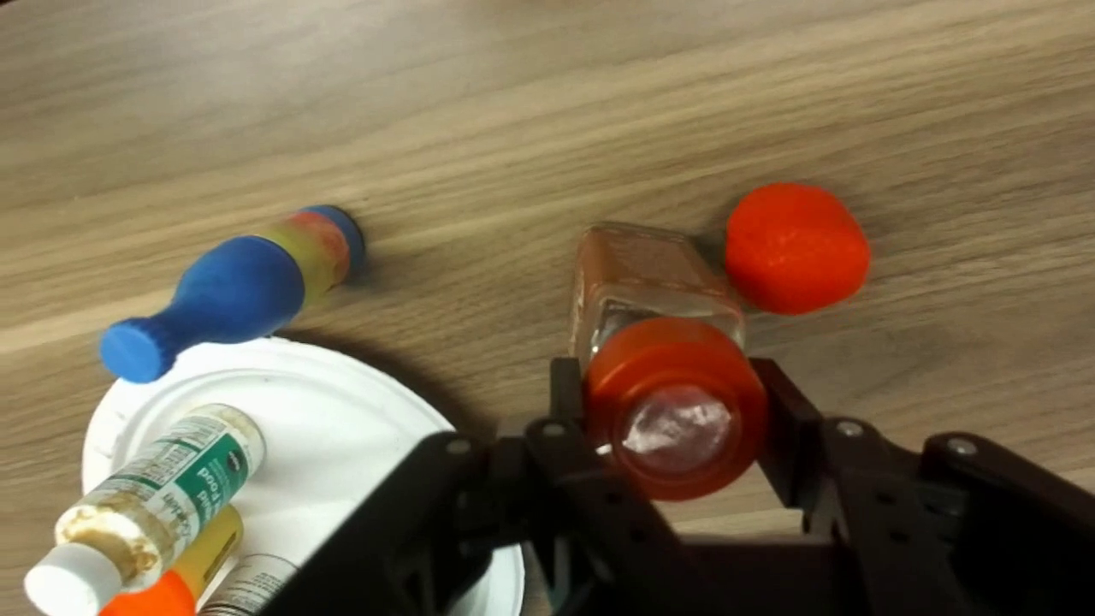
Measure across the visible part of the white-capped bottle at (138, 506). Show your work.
Physical size ≈ 4.0 cm
Edges: (112, 475), (178, 554)
Size in the image = √((178 - 112)² + (554 - 475)²) = 103 px
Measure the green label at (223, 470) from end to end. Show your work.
Physical size ≈ 3.1 cm
Edges: (192, 500), (243, 452)
Size in the image = √((243 - 192)² + (500 - 452)²) = 70 px
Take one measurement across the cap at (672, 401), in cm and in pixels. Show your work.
Physical size ≈ 4.4 cm
Edges: (608, 339), (744, 470)
Size in the image = √((744 - 608)² + (470 - 339)²) = 189 px
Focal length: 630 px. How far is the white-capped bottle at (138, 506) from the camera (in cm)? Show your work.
Depth = focal length × physical size / size in the image = 630 × 4.0 / 103 = 24.5 cm
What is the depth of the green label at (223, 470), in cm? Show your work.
Depth = focal length × physical size / size in the image = 630 × 3.1 / 70 = 27.9 cm
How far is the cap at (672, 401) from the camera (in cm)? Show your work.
Depth = focal length × physical size / size in the image = 630 × 4.4 / 189 = 14.7 cm
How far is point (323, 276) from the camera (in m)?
0.223
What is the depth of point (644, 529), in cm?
9.0
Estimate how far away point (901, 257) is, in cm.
23.2
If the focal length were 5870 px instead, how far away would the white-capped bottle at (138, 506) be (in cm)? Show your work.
Depth = focal length × physical size / size in the image = 5870 × 4.0 / 103 = 228.0 cm
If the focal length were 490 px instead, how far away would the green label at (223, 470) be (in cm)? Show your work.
Depth = focal length × physical size / size in the image = 490 × 3.1 / 70 = 21.7 cm
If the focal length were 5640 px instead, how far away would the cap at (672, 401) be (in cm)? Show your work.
Depth = focal length × physical size / size in the image = 5640 × 4.4 / 189 = 131.3 cm
